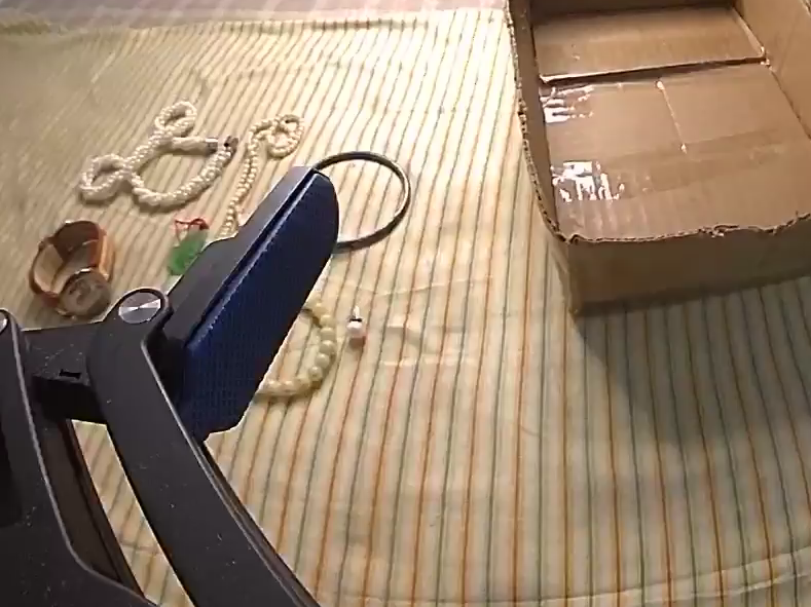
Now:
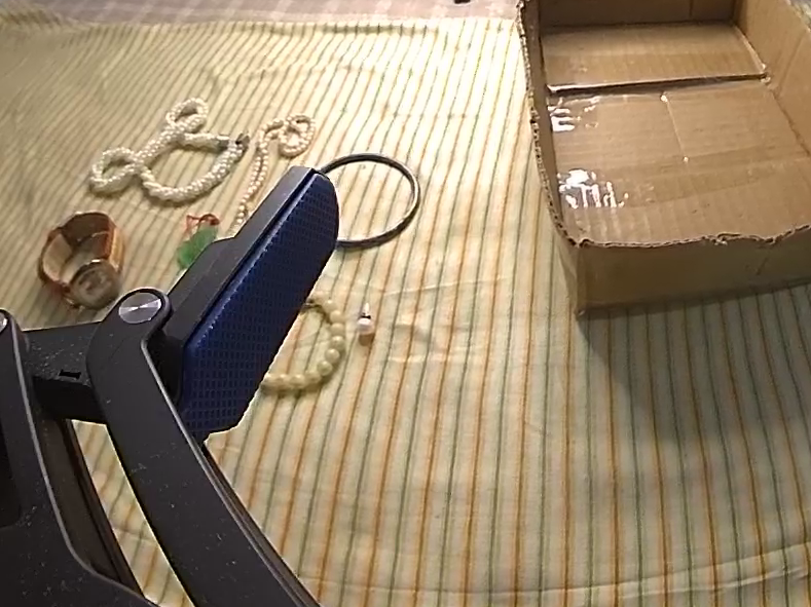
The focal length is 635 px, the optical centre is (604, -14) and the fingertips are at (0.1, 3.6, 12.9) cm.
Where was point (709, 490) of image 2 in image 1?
[713, 493]
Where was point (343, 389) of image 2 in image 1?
[334, 395]
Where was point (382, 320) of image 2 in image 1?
[373, 323]
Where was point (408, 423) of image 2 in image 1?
[401, 429]
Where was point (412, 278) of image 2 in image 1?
[403, 279]
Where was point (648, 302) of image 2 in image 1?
[646, 297]
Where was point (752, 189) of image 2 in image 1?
[754, 175]
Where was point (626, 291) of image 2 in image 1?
[623, 286]
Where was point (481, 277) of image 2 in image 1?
[473, 276]
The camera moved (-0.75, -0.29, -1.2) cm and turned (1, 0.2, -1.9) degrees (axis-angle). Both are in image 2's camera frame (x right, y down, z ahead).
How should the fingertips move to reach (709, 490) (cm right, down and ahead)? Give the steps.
Match in image 1: (713, 493)
Lens distortion: large, but it has little effect on this depth
Corrected for the turn = (713, 493) rotated by (-1, -0.2, 1.9) degrees = (695, 514)
Disparity in y = 514 - 490 = 24 px
Pixels from centre = 514 - (-14) = 528 px
Depth = (focal length · move down - pixels from centre · move ahead) / disparity = (635 · (-0.29) - 528 · (-1.2)) / 24 = (-184.15 - (-633.6)) / 24 = 449.45 / 24 = 18.7 cm
Right of the camera ≈ 4.2 cm
Down from the camera ≈ 19.7 cm
From the fingertips = (right, down, depth) - fingertips = (4.2, 19.7, 18.7) - (0.1, 3.6, 12.9) = (4.1, 16.1, 5.8) cm
Between the fingers? no
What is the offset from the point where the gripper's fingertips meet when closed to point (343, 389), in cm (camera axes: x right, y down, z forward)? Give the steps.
Match in image 1: (334, 395)
Lens distortion: too large to triangulate
Depth ≈ 22.7 cm
Right of the camera ≈ -11.8 cm
Down from the camera ≈ 18.3 cm
From the fingertips = (right, down, depth) - fingertips = (-11.8, 18.3, 22.7) - (0.1, 3.6, 12.9) = (-11.9, 14.7, 9.8) cm
Between the fingers? no
